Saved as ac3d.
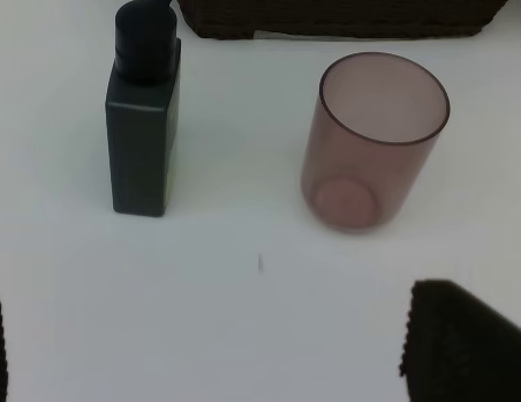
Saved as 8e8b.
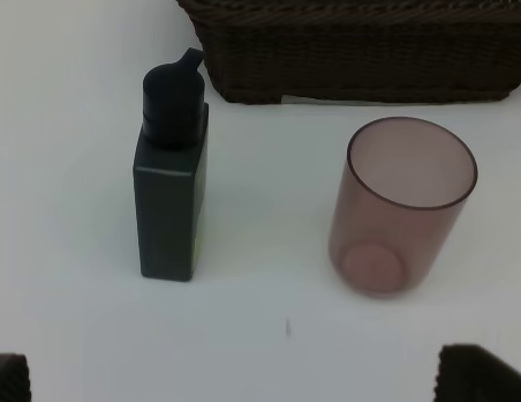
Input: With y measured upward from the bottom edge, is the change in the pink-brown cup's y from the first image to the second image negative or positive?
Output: negative
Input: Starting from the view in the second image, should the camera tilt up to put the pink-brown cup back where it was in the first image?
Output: no
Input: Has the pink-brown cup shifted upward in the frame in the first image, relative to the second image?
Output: yes
